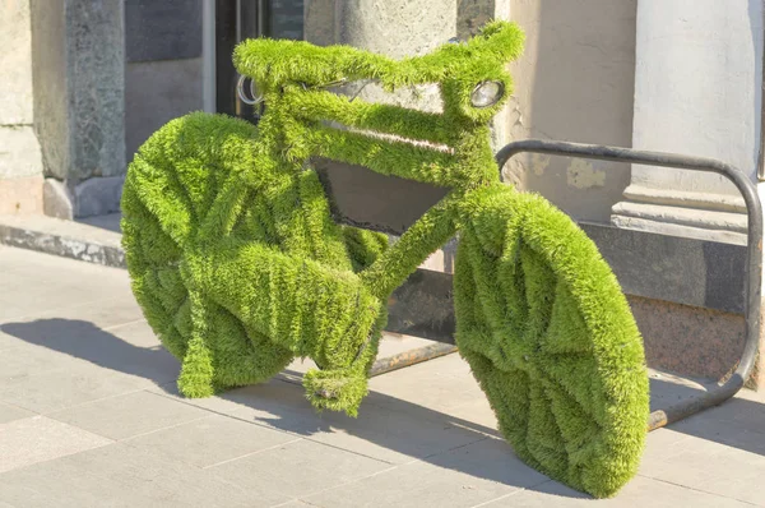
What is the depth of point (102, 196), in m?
8.898
